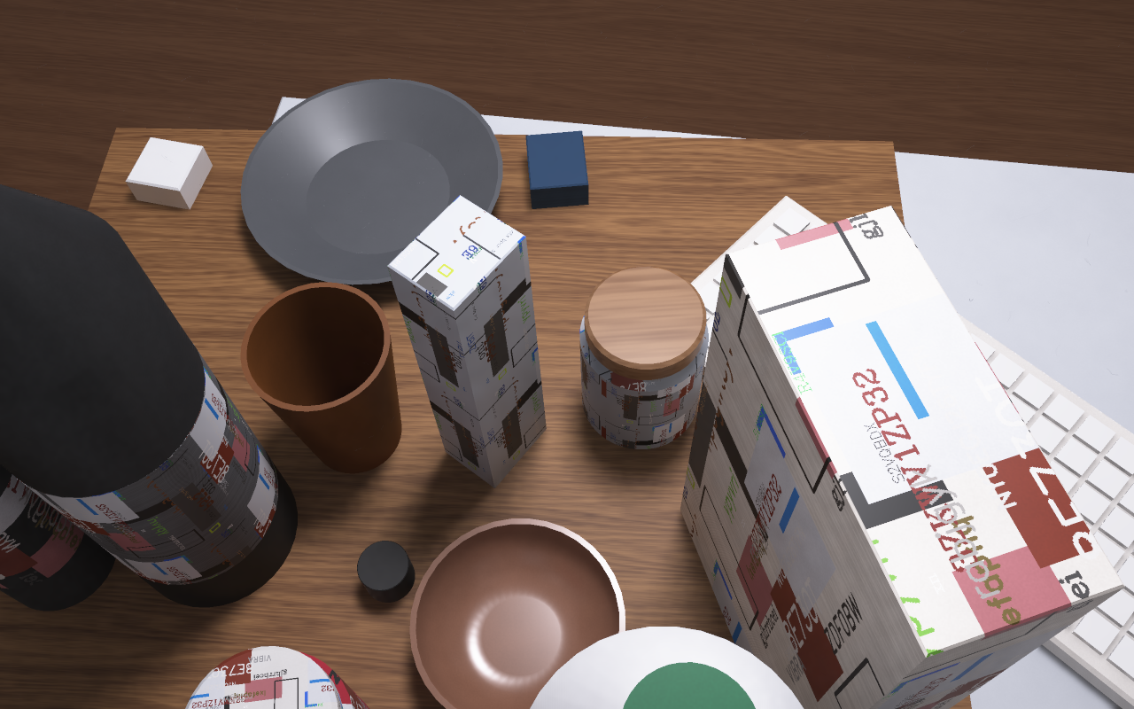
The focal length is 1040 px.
| the box at (x=873, y=480) depth | 0.316 metres |
| the jar at (x=642, y=356) distance from viewpoint | 0.509 metres |
| the cup at (x=324, y=366) depth (from camera) | 0.580 metres |
